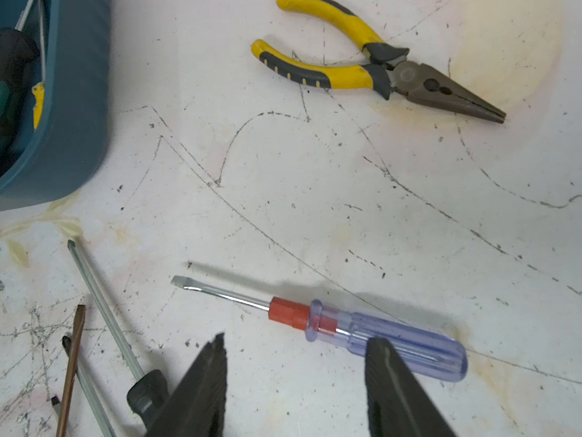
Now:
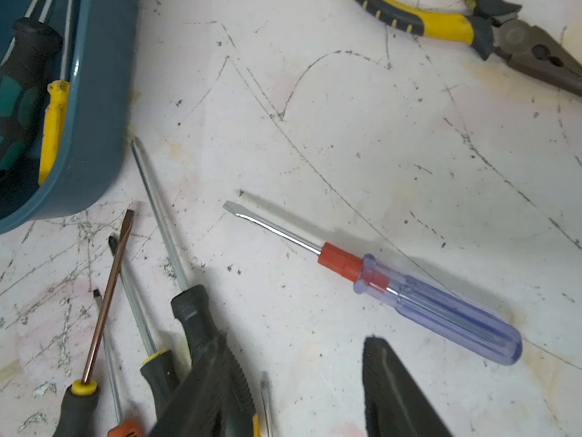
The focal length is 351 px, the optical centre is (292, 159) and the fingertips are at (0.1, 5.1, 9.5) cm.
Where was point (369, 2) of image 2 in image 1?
[279, 67]
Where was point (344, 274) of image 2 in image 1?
[295, 325]
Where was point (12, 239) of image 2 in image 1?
out of view
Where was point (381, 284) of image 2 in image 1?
[330, 327]
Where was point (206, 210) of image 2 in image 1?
[158, 288]
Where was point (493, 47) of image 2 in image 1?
[391, 88]
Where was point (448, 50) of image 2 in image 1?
[356, 96]
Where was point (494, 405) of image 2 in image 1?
[458, 425]
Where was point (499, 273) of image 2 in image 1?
[438, 291]
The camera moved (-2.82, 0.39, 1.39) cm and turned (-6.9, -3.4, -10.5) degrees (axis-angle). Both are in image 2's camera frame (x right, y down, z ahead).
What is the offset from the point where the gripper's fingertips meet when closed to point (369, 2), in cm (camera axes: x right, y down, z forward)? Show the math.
In image 1: (279, 67)
Lens distortion: small
Without the rotation = (279, 67) rotated by (6.9, 3.4, 10.5) degrees = (321, 21)
Shift in x = 321 - 369 = -48 px
Pixels from centre = 321 - 292 = 29 px
Depth = (focal length * move right - pixels from centre * move ahead) / shift = (351 * (-2.82) - 29 * 1.39) / (-48) = (-989.82 - 40.31) / (-48) = -1030.13 / (-48) = 21.5 cm
Right of the camera: about 4.7 cm
Down from the camera: about -9.0 cm
Offset = (right, down, depth) - fingertips = (4.7, -9.0, 21.5) - (0.1, 5.1, 9.5) = (4.6, -14.1, 12.0) cm
If I closed now, would that point be between the fingertips? no
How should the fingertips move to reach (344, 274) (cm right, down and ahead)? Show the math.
In image 1: (295, 325)
Lens distortion: small
Without the rotation = (295, 325) rotated by (6.9, 3.4, 10.5) degrees = (290, 276)
Shift in x = 290 - 344 = -54 px
Pixels from centre = 290 - 292 = -2 px
Depth = (focal length * move right - pixels from centre * move ahead) / shift = (351 * (-2.82) - (-2) * 1.39) / (-54) = (-989.82 - (-2.78)) / (-54) = -987.04 / (-54) = 18.3 cm
Right of the camera: about 2.7 cm
Down from the camera: about 5.6 cm
Offset = (right, down, depth) - fingertips = (2.7, 5.6, 18.3) - (0.1, 5.1, 9.5) = (2.6, 0.5, 8.8) cm
If I closed now, would that point be between the fingertips? no
